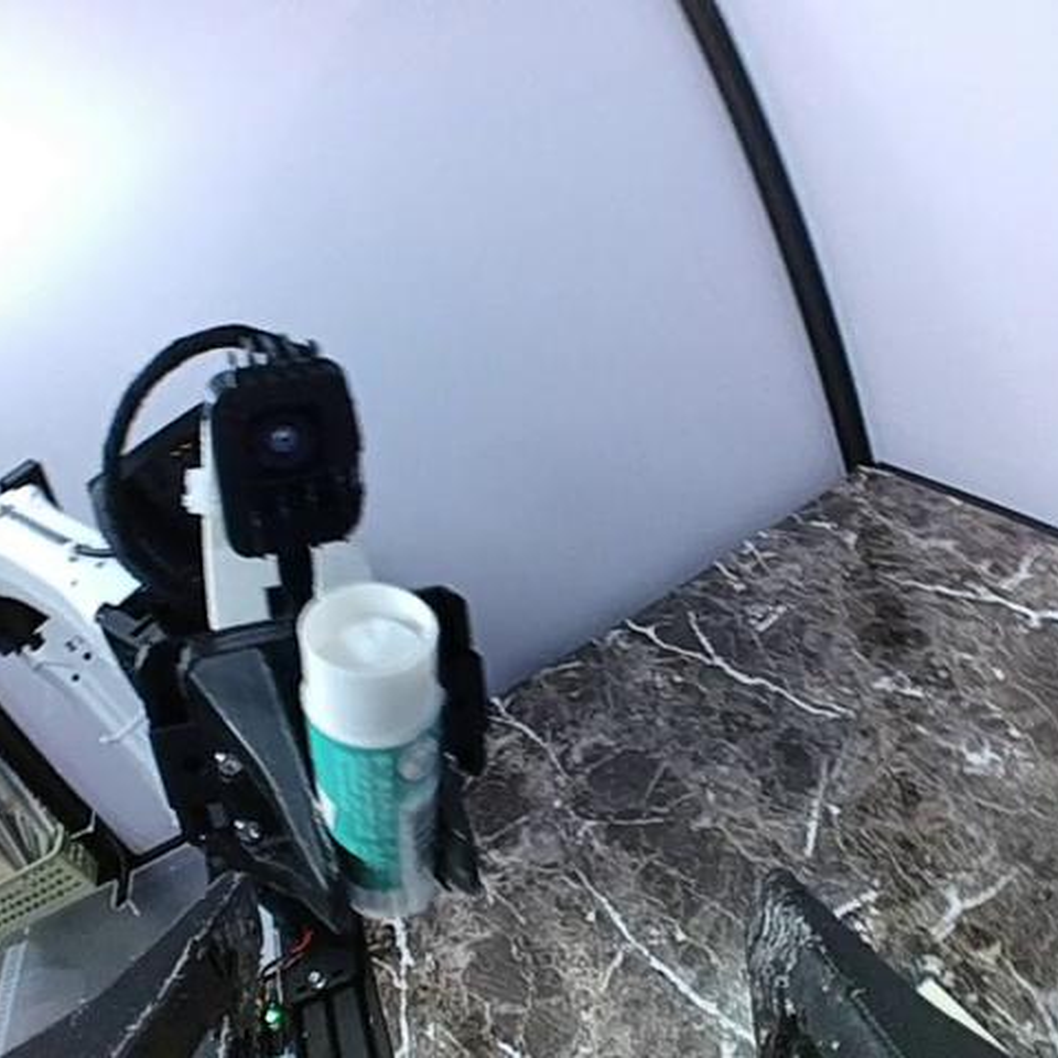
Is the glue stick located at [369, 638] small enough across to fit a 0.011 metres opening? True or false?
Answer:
false
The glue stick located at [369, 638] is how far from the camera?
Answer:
Around 11.7 centimetres.
